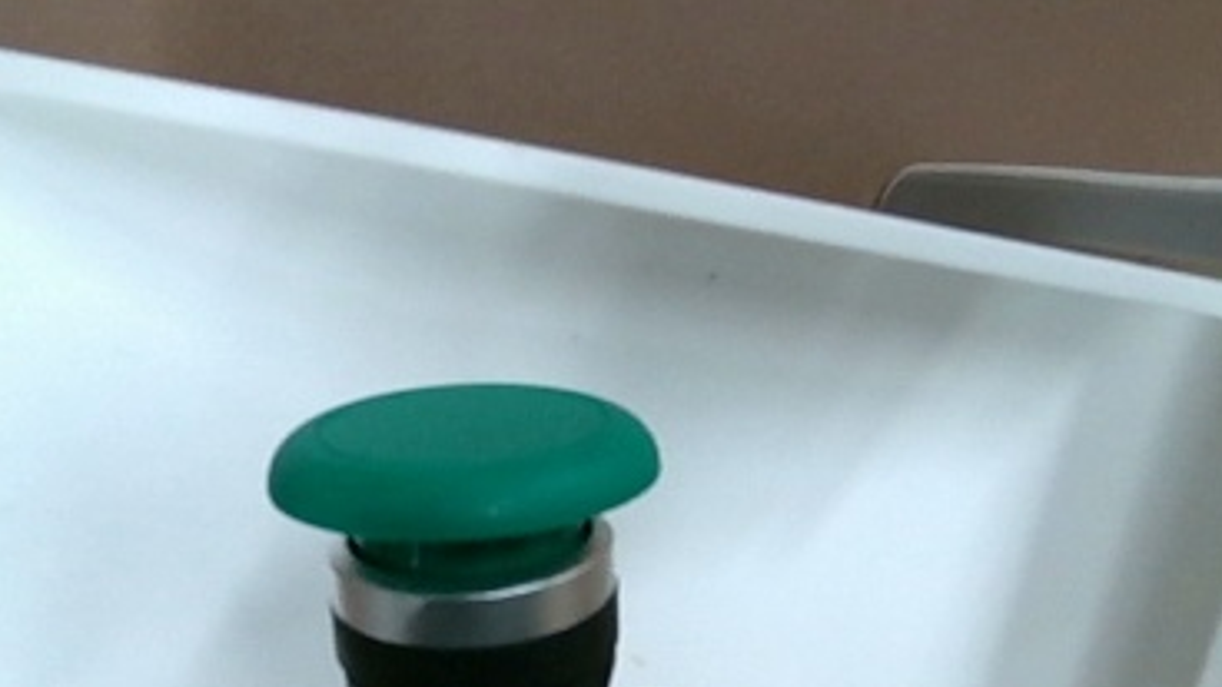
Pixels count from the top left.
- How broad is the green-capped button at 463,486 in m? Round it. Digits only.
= 0.04
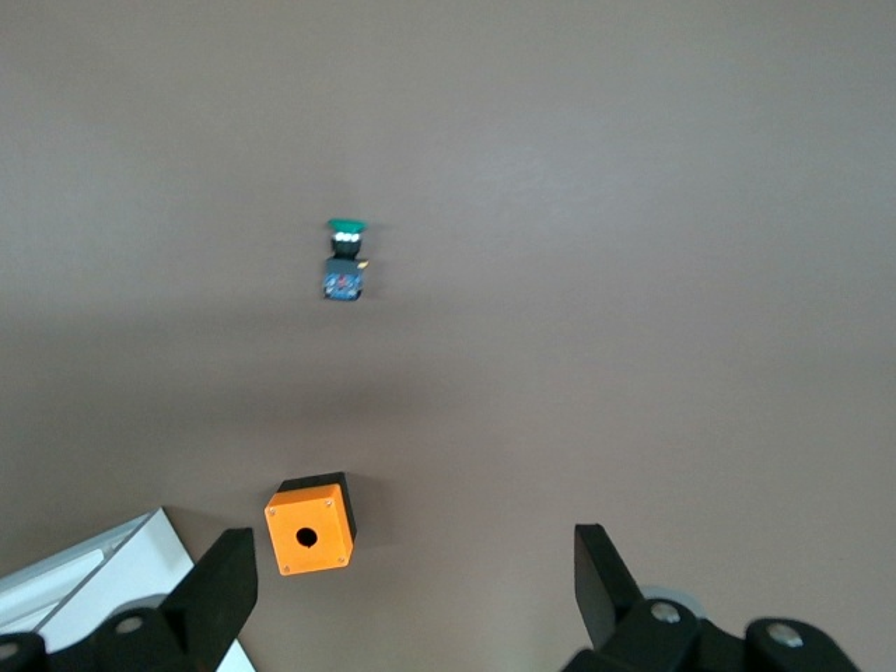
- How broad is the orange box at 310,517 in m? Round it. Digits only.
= 0.09
